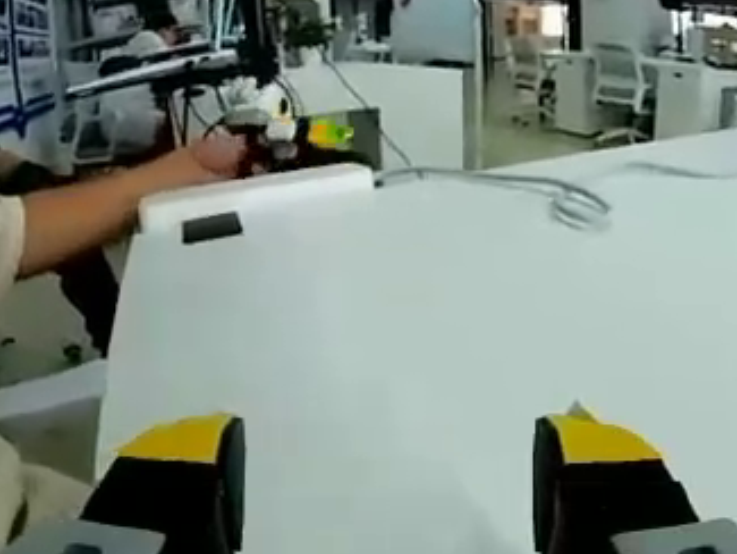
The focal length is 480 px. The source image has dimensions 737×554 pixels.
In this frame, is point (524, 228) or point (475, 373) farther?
point (524, 228)

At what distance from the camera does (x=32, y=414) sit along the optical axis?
0.31m

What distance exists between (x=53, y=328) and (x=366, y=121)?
1.55m

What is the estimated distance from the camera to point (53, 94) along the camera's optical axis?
3203 mm

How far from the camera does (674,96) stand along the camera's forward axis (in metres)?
2.79

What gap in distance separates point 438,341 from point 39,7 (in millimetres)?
4222

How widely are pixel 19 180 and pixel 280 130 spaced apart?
0.94m

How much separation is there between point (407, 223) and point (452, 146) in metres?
1.77

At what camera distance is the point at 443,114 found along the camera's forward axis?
194.2 centimetres

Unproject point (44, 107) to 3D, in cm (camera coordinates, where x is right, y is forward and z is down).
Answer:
(-259.0, 297.0, -121.5)

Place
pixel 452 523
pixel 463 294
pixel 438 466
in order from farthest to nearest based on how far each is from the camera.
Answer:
1. pixel 463 294
2. pixel 438 466
3. pixel 452 523

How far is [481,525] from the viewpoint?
137mm

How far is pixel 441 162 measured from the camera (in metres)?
2.04

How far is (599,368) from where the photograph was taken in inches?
7.82

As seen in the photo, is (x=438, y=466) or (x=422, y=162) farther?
(x=422, y=162)

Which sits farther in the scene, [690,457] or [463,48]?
[463,48]

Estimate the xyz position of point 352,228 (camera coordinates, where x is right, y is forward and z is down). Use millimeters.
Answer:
(-12, 367, -37)

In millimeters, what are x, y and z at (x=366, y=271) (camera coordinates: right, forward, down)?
(-1, 304, -4)

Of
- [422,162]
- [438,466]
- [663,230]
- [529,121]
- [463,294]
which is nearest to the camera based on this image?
[438,466]

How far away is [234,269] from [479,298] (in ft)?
0.53

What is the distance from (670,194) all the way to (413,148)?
5.395 feet

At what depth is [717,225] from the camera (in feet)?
1.05

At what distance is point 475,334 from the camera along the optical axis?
23.4 centimetres
